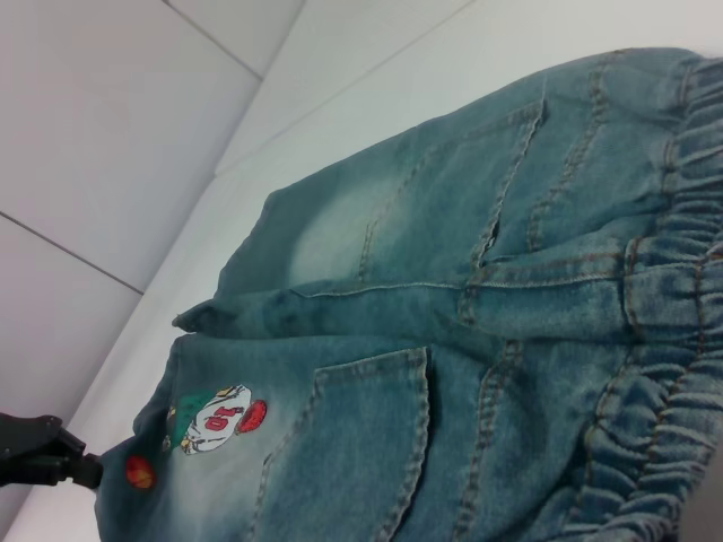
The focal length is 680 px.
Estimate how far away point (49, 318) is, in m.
0.869
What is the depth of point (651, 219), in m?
0.257
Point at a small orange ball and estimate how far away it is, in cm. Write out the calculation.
Position in the image: (139, 471)
Endpoints: (141, 456), (141, 488)
Apparent size = 488 - 456 = 32 px
Actual size: about 2.3 cm
Distance = focal length * actual size / apparent size = 680 * 2.3 / 32 = 48.9 cm
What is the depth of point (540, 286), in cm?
27.6
